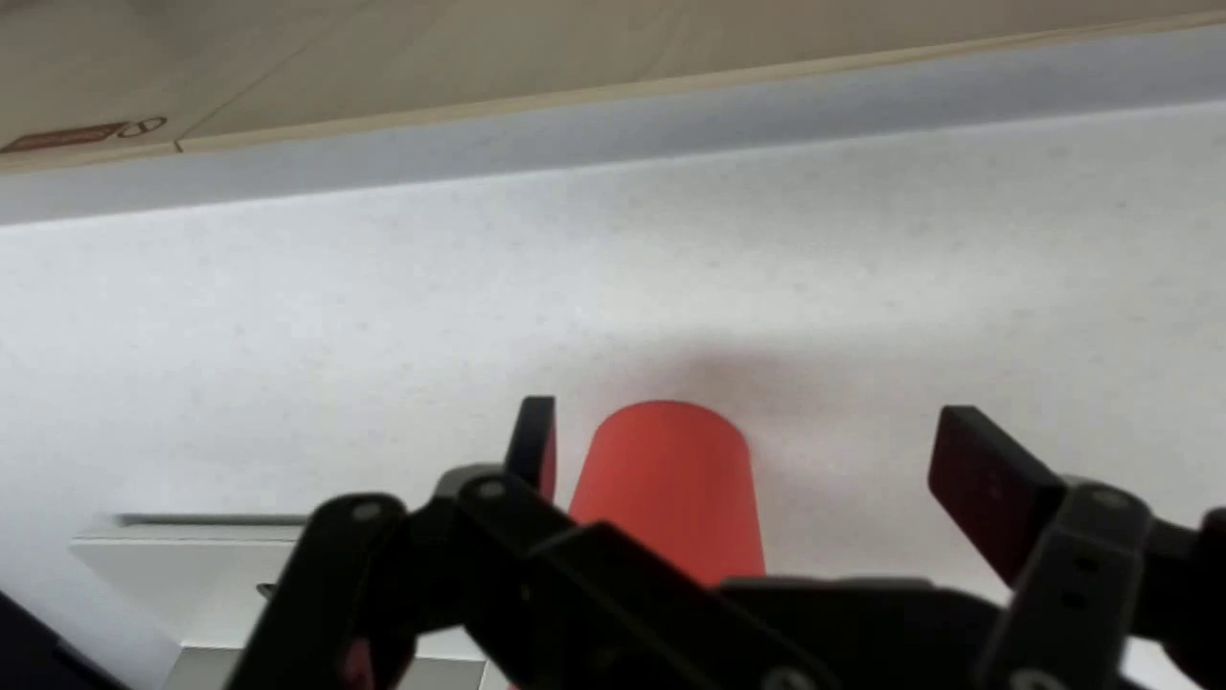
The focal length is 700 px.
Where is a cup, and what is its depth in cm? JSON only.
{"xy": [671, 479], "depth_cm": 20.7}
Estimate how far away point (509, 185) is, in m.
0.20
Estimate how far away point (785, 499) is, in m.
0.27
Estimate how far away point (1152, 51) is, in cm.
15.4
